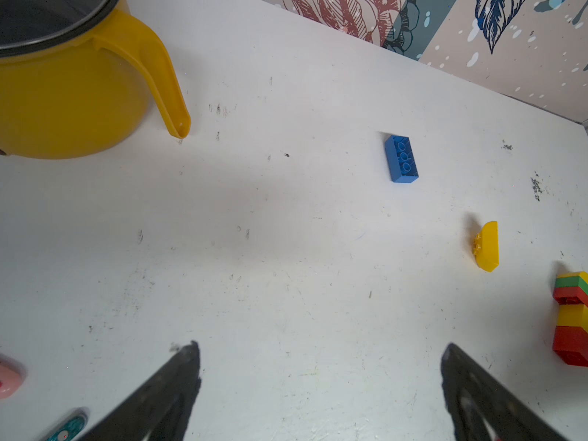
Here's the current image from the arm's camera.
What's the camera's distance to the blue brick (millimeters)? Depth: 363 millimetres.
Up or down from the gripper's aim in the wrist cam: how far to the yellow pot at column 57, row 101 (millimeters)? Just 76 millimetres up.
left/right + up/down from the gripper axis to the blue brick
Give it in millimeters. The offset is 116 millimetres right and 7 millimetres up.
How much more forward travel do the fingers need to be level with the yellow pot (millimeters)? 129 millimetres ahead.
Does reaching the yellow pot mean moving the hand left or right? I'm going with left.
